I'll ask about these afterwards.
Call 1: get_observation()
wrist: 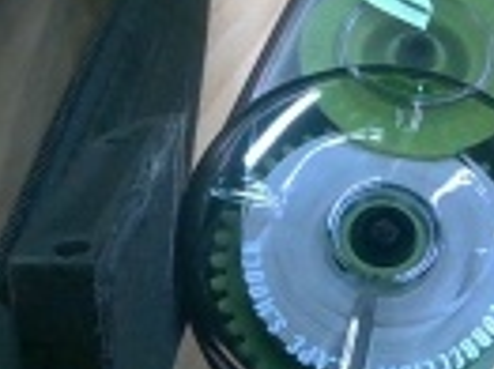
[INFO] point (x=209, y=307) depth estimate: 9.3 cm
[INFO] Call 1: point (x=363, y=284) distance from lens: 9.1 cm
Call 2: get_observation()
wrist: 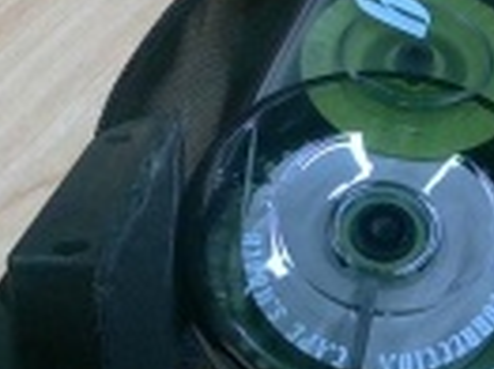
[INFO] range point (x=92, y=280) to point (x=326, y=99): 3.8 cm
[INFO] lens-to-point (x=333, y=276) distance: 9.1 cm
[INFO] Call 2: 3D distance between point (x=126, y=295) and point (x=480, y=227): 4.0 cm
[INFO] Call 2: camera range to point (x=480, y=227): 9.2 cm
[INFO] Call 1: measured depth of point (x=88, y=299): 7.2 cm
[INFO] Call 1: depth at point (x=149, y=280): 8.6 cm
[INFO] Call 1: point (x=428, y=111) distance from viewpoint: 9.5 cm
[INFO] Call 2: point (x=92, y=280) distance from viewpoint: 7.2 cm
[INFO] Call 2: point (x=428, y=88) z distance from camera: 9.7 cm
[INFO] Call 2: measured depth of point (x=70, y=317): 7.4 cm
